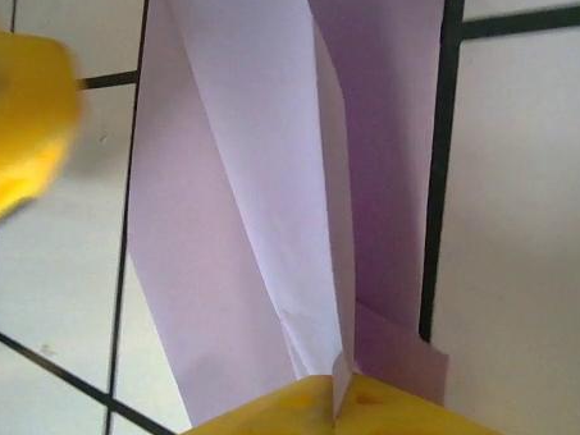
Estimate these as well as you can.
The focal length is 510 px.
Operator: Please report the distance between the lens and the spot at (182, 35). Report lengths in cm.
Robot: 14.3 centimeters
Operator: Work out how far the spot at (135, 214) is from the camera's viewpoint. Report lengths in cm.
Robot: 15.4 centimeters
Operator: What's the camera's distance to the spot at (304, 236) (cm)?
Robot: 10.7 centimeters
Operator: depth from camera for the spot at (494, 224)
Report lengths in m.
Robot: 0.084 meters
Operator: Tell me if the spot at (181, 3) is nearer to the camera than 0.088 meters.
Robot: no
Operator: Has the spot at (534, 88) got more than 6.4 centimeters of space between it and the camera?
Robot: yes
